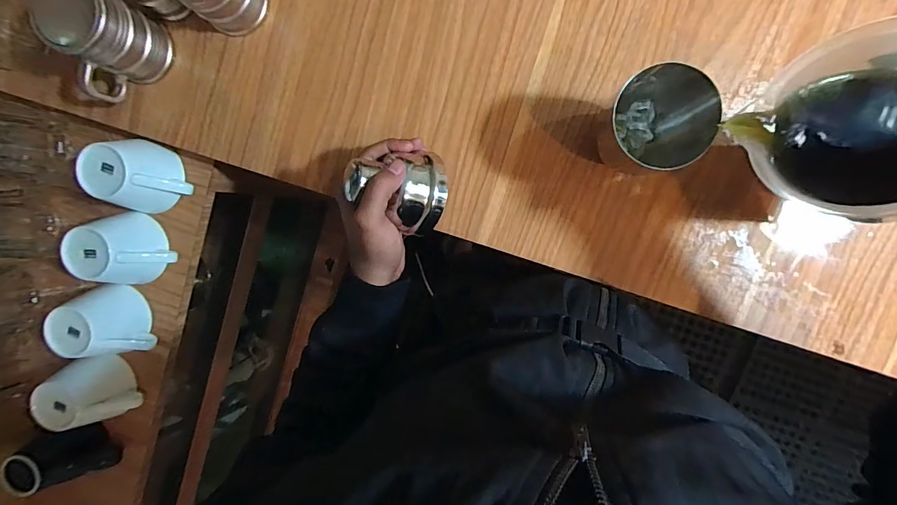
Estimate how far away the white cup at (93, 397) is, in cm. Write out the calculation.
Opposite edges: (28, 407), (135, 377)
Real span ≈ 13.6 cm
Span in the image = √((135 - 28)² + (407 - 377)²) = 111 px
Focal length ≈ 410 px
Distance = focal length × real span / span in the image = 410 × 13.6 / 111 = 50.2 cm
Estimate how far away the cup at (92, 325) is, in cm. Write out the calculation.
Opposite edges: (42, 328), (153, 316)
Real span ≈ 13.4 cm
Span in the image = √((153 - 42)² + (328 - 316)²) = 112 px
Distance = focal length × real span / span in the image = 410 × 13.4 / 112 = 49.1 cm
